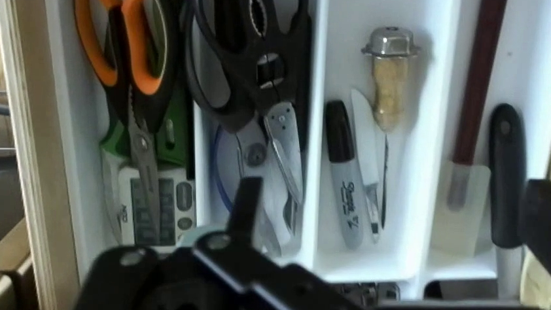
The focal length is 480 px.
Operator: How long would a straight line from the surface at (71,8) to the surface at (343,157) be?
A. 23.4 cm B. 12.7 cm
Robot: A
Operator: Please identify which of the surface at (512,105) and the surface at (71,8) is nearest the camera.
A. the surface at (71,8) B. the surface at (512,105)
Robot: A
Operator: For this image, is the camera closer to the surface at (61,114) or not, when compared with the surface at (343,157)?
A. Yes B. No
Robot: A
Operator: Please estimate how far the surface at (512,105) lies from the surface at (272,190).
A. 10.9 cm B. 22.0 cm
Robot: B
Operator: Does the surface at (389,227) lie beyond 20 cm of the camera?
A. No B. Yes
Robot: B
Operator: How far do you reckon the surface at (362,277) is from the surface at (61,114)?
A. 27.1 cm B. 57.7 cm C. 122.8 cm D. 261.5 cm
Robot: A
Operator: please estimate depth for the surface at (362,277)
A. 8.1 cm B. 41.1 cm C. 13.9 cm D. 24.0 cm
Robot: B
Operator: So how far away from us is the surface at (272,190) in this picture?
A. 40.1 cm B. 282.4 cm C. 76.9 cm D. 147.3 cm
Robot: A
